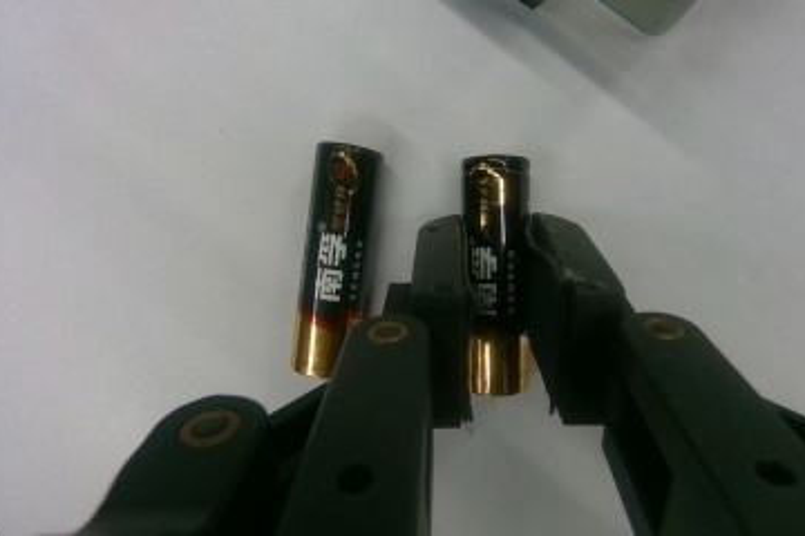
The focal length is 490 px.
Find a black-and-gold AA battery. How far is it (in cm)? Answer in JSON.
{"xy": [334, 293], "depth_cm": 10.0}
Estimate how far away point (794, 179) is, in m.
0.102
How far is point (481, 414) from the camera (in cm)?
11.2
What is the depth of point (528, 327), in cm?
9.0
